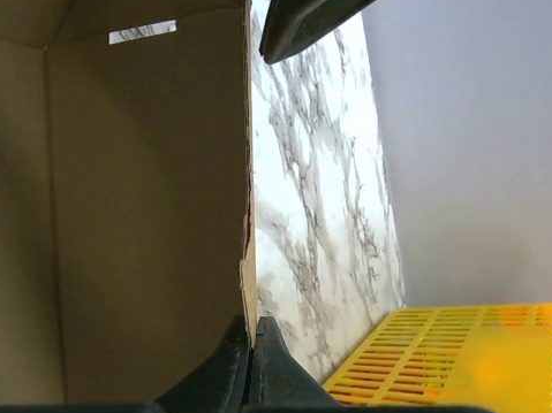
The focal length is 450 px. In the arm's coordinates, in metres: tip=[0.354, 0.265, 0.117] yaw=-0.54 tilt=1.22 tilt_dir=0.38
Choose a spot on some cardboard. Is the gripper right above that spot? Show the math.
Cardboard: pixel (80, 259)
Where the gripper would land: (195, 321)
Gap right in the picture ≈ -0.010 m
Gap up in the picture ≈ 0.023 m
Picture right, in the arm's axes = (cos(yaw), sin(yaw)) = (cos(-0.54), sin(-0.54)) = (0.858, -0.514)
Picture up, in the arm's axes = (-sin(yaw), cos(yaw)) = (0.514, 0.858)
Move = gap right × picture right + gap up × picture up = -0.010 × (0.858, -0.514) + 0.023 × (0.514, 0.858) = (0.003, 0.025) m
New position = tip + move = (0.354, 0.265) + (0.003, 0.025) = (0.357, 0.290) m
Distance to move = √(0.003² + 0.025²) = 0.025 m
Lined up (within 0.02 m)? 0.025 ≥ 0.02, so no
